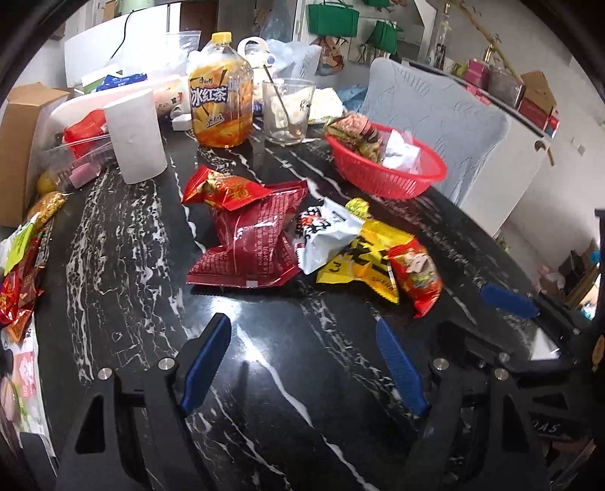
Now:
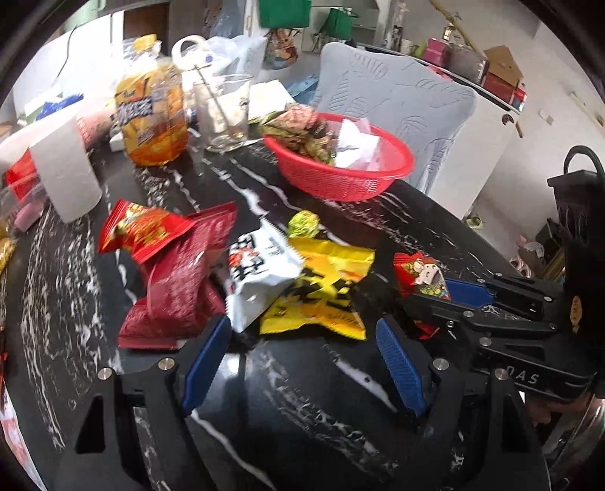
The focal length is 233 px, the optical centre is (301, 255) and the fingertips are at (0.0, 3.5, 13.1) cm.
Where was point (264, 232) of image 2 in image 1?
[328, 207]
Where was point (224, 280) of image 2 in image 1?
[291, 240]
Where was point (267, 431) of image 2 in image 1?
[312, 367]
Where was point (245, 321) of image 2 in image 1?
[311, 267]
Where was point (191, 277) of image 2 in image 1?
[274, 226]
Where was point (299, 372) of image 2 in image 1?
[345, 320]
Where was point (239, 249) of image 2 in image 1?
[309, 215]
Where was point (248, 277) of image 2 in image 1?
[319, 231]
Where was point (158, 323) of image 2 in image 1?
[236, 260]
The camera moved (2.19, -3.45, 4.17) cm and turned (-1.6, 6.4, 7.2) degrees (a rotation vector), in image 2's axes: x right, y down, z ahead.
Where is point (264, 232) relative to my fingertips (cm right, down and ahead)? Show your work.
Match in image 1: (328, 207)
Lens distortion: small
Corrected for the turn = (328, 207) rotated by (1.6, -6.4, -7.2) degrees = (295, 199)
Shift in y = 199 − 232 = -33 px
Pixels from centre = 199 − 255 = -56 px
Depth = (focal length × move down − pixels from centre × move ahead) ÷ shift = (233 × (-3.45) − (-56) × 4.17) ÷ (-33) = (-803.85 − (-233.52)) ÷ (-33) = -570.33 ÷ (-33) = 17.3 cm
Right of the camera = (x − centre x) × depth ÷ focal length = (264 − 301) × 17.3 ÷ 233 = -2.7 cm
Down from the camera = (y − centre y) × depth ÷ focal length = (232 − 255) × 17.3 ÷ 233 = -1.7 cm
Offset = (right, down, depth) − fingertips = (-2.7, -1.7, 17.3) − (0.0, 3.5, 13.1) = (-2.7, -5.2, 4.2) cm
Between the fingers? no
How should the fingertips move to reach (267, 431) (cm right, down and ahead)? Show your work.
Match in image 1: (312, 367)
Lens distortion: too large to triangulate
Depth by eye ≈ 11.2 cm
Right of the camera ≈ -2.1 cm
Down from the camera ≈ 10.8 cm
Offset = (right, down, depth) − fingertips = (-2.1, 10.8, 11.2) − (0.0, 3.5, 13.1) = (-2.1, 7.3, -1.9) cm
Between the fingers? no
